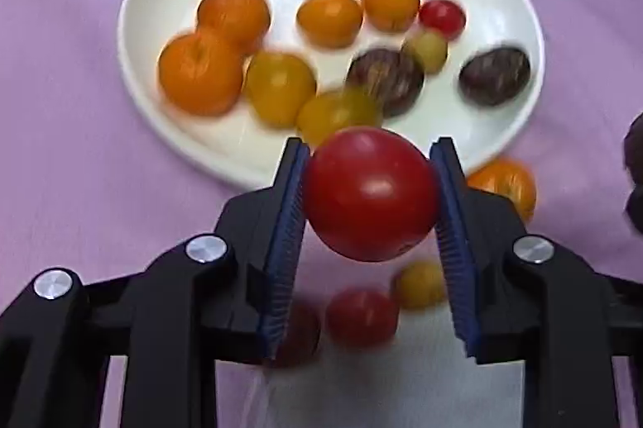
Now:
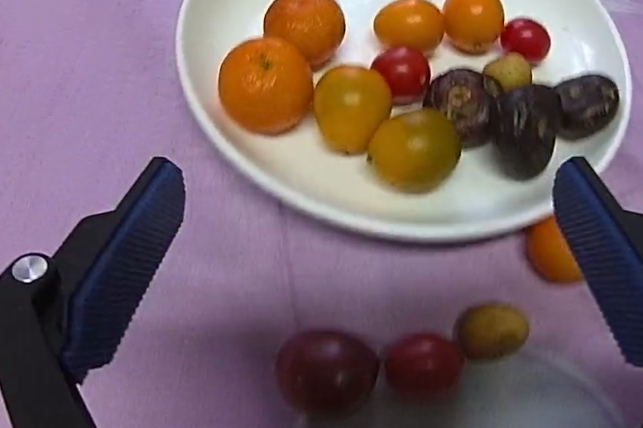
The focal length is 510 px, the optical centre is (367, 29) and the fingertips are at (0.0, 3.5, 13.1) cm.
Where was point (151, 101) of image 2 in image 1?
[99, 96]
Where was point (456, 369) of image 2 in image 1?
[393, 322]
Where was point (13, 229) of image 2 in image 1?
out of view
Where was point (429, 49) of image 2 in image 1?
[350, 30]
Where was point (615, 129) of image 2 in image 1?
[527, 96]
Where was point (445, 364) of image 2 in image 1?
[383, 318]
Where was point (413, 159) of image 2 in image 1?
[337, 131]
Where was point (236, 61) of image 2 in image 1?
[172, 54]
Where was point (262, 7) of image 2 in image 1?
[195, 2]
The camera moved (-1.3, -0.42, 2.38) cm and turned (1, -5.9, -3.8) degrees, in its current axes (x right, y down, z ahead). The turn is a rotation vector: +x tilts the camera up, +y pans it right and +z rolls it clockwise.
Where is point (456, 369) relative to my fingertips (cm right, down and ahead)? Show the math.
In image 1: (393, 322)
Lens distortion: too large to triangulate
Estimated depth ≈ 16.3 cm
Right of the camera ≈ 3.4 cm
Down from the camera ≈ 13.2 cm
Offset = (right, down, depth) - fingertips = (3.4, 13.2, 16.3) - (0.0, 3.5, 13.1) = (3.4, 9.7, 3.2) cm
Between the fingers? no
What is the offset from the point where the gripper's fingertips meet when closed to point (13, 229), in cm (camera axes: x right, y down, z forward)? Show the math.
In image 1: out of view, so can't triangulate
Estimated depth ≈ 19.3 cm
Right of the camera ≈ -17.5 cm
Down from the camera ≈ 9.9 cm
Offset = (right, down, depth) - fingertips = (-17.5, 9.9, 19.3) - (0.0, 3.5, 13.1) = (-17.5, 6.4, 6.2) cm
Between the fingers? no
